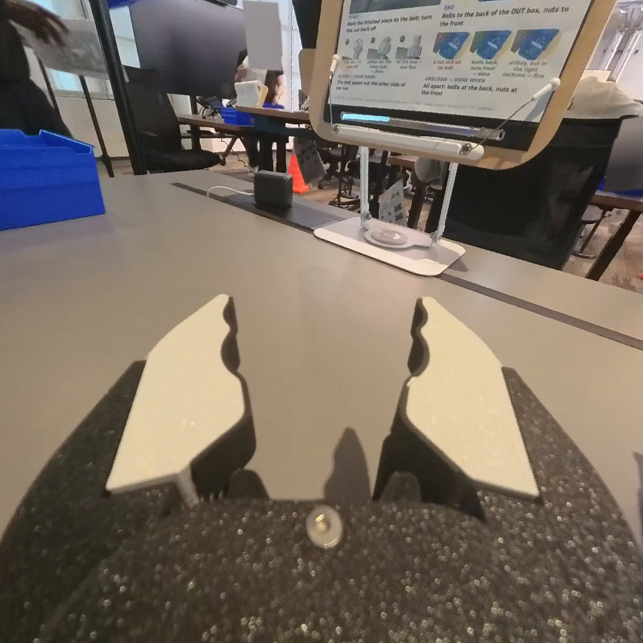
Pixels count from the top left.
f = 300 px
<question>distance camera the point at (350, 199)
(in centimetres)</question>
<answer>370.7cm</answer>
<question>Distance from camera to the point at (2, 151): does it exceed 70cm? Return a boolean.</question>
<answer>False</answer>
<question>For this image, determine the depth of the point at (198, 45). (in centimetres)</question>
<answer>358.6cm</answer>
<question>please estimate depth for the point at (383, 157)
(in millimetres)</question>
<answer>1823mm</answer>
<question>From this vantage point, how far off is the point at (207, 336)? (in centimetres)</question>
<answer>9.8cm</answer>
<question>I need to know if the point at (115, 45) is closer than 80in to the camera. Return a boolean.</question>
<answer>True</answer>
